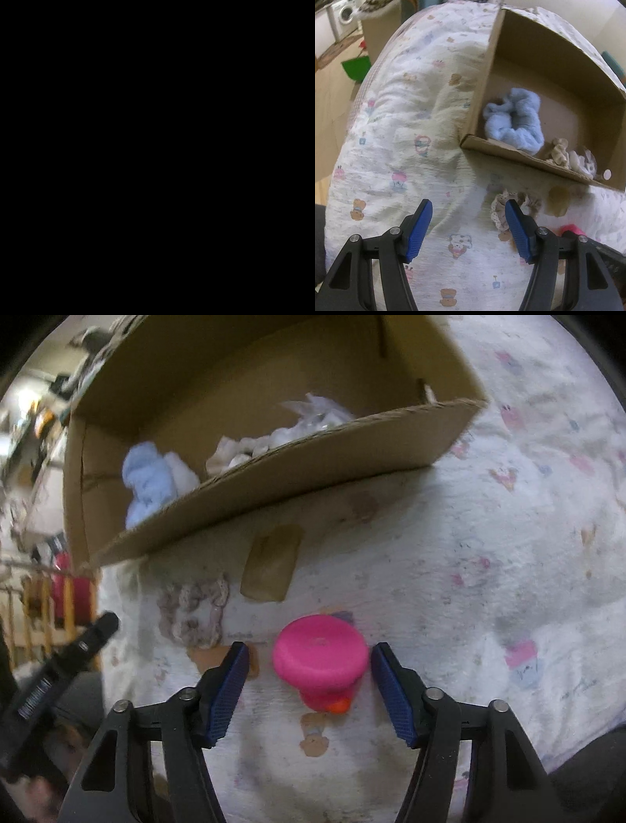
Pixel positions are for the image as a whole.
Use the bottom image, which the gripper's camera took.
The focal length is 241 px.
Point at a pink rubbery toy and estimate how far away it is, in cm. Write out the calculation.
Pixel: (319, 651)
Opposite edges: (275, 639), (360, 679)
Size in the image = √((360 − 275)² + (679 − 639)²) = 94 px
True size ≈ 4.3 cm
Distance = focal length × true size / size in the image = 241 × 4.3 / 94 = 11.0 cm
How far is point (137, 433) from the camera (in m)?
0.194
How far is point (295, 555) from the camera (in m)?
0.144
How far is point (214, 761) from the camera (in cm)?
14.0
